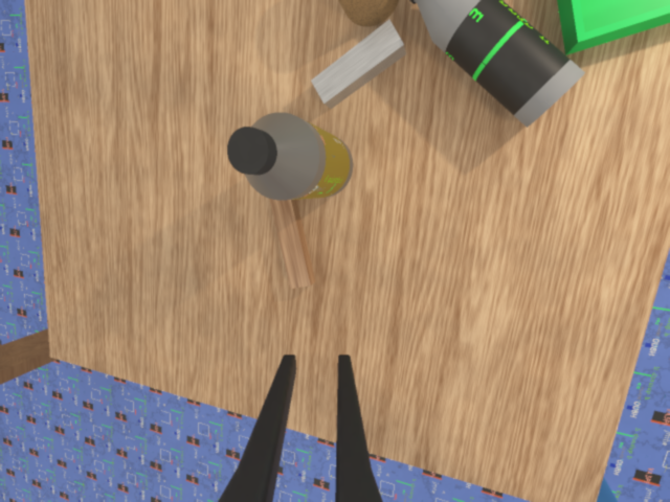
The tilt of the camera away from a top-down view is 19°.
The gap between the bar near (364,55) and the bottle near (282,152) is 2.5 cm.
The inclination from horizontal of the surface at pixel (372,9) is 89°.
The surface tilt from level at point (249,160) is 0°.
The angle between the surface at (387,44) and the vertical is 90°.
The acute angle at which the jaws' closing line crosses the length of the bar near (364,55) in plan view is 30°.
